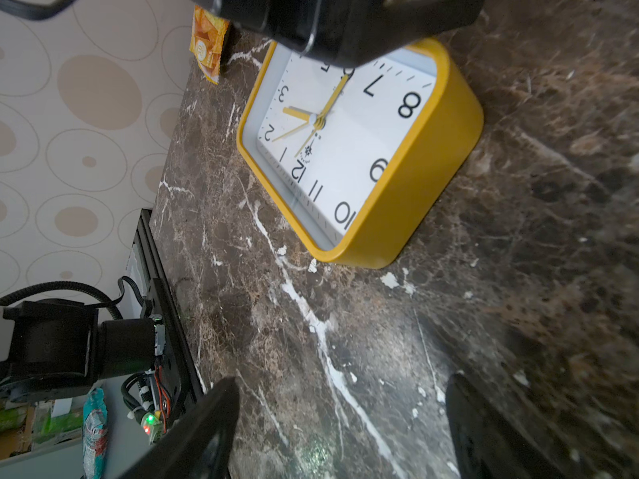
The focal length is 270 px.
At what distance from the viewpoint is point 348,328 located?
0.162 meters

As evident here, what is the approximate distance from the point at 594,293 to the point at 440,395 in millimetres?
71

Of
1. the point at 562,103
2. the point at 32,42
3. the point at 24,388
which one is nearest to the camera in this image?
the point at 562,103

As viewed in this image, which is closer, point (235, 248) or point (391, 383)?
point (391, 383)

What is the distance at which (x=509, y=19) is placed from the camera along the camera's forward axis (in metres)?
0.115

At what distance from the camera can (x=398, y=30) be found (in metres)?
0.079

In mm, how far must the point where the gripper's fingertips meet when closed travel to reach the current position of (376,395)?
60

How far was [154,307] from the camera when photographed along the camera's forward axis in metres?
0.410

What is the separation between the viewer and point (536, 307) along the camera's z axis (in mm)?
97

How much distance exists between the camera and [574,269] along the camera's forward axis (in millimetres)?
90

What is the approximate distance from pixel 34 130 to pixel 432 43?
60.5cm

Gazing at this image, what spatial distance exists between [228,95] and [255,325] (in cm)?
25.8

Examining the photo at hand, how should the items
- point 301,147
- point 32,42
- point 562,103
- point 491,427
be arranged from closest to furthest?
1. point 491,427
2. point 562,103
3. point 301,147
4. point 32,42

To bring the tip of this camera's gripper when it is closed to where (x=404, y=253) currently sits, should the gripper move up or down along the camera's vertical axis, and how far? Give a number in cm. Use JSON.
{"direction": "up", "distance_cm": 4.3}

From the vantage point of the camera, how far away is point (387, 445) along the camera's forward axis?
0.443ft

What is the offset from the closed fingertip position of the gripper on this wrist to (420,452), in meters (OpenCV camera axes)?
(0.039, 0.043, 0.027)

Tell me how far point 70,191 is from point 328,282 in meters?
0.564

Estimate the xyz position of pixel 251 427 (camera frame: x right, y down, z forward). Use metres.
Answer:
(-0.053, 0.141, 0.222)

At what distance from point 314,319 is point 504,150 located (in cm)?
14.1

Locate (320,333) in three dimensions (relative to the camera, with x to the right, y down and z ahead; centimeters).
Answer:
(0.2, 5.8, 17.8)

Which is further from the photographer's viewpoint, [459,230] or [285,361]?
[285,361]

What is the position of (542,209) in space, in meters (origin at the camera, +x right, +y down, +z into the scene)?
(0.088, -0.011, 0.098)

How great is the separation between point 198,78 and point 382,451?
19.45 inches

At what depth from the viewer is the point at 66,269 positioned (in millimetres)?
565

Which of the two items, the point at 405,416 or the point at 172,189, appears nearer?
the point at 405,416

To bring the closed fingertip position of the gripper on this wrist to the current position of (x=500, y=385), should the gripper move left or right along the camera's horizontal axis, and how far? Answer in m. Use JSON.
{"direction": "right", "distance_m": 0.064}

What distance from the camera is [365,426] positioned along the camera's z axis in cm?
14.6
